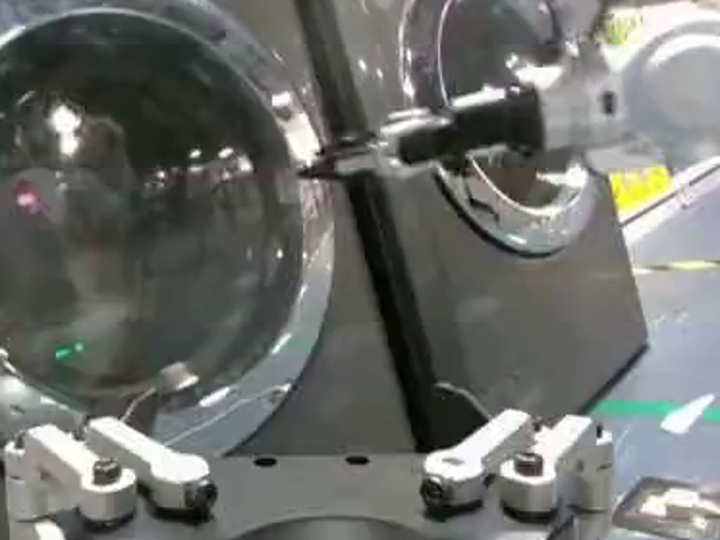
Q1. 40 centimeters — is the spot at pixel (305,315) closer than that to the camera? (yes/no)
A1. No.

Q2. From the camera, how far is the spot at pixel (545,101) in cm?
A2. 47.6

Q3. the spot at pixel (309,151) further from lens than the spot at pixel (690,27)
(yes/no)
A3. Yes.

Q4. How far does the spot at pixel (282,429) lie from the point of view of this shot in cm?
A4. 77.4

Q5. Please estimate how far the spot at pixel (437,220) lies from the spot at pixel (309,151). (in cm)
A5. 30.0

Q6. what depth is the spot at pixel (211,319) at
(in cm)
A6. 72.3

